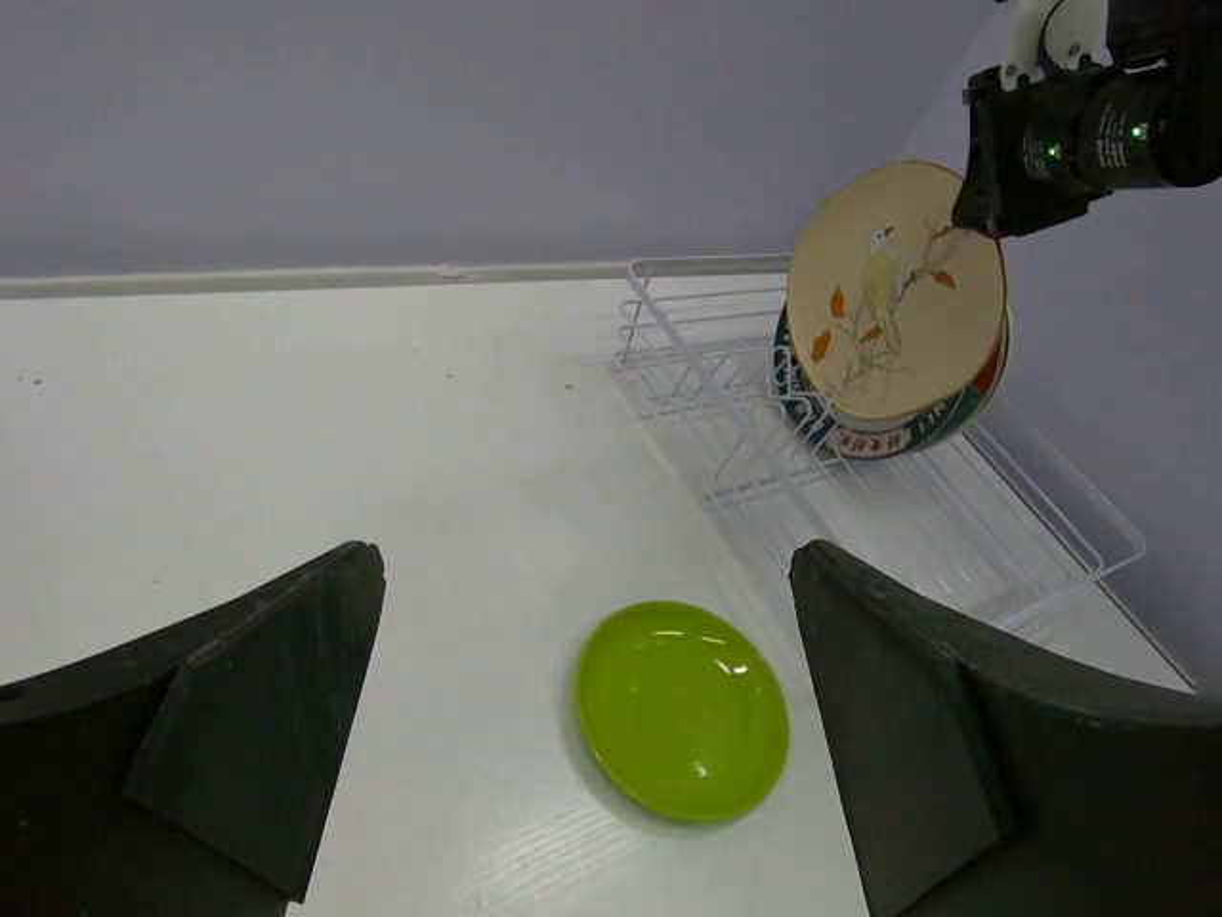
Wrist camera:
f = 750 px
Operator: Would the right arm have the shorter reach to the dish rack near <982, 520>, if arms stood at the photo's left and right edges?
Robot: Yes.
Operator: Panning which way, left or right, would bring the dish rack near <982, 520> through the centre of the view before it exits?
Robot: Right.
